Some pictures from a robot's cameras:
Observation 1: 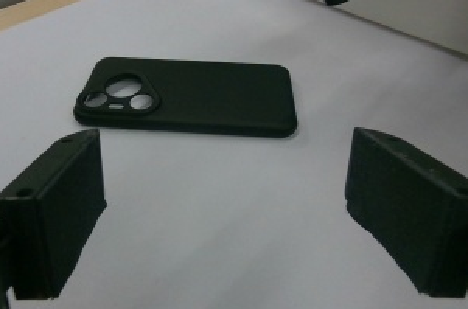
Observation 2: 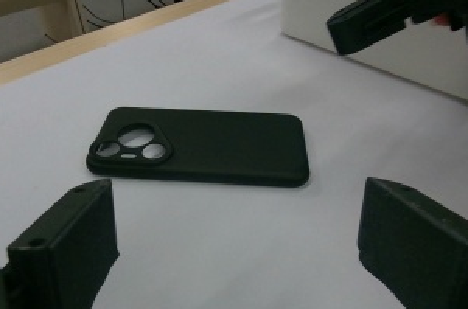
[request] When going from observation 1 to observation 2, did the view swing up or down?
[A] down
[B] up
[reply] B
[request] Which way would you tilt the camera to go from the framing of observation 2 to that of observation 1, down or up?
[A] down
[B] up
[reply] A
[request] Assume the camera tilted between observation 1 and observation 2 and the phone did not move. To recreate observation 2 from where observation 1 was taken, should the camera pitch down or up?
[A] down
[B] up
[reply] B
